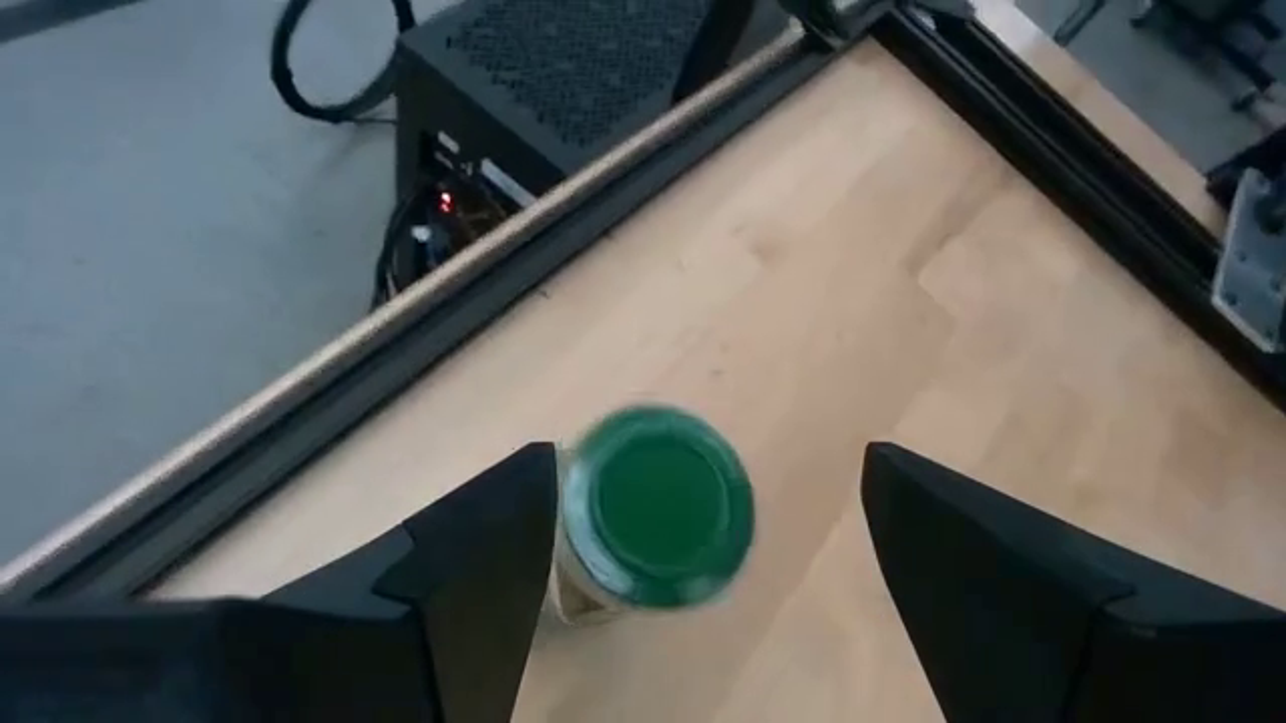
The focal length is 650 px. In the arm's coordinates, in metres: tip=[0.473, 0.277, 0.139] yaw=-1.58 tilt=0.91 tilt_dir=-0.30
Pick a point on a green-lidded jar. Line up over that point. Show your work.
Green-lidded jar: at (650, 513)
Where the gripper would land: (647, 528)
Offset right in the picture: about 0.001 m
Offset up in the picture: about 0.003 m
Picture right, in the arm's axes = (cos(yaw), sin(yaw)) = (cos(-1.58), sin(-1.58)) = (-0.009, -1.000)
Picture up, in the arm's axes = (-sin(yaw), cos(yaw)) = (1.000, -0.009)
Move = offset right * picture right + offset up * picture up = 0.001 * (-0.009, -1.000) + 0.003 * (1.000, -0.009) = (0.003, -0.001) m
Goal = tip + move = (0.473, 0.277) + (0.003, -0.001) = (0.476, 0.276) m
Length of the move = sqrt(0.003^2 + (-0.001)^2) = 0.003 m
Already lined up (within 0.02 m)? 0.003 < 0.02, so yes
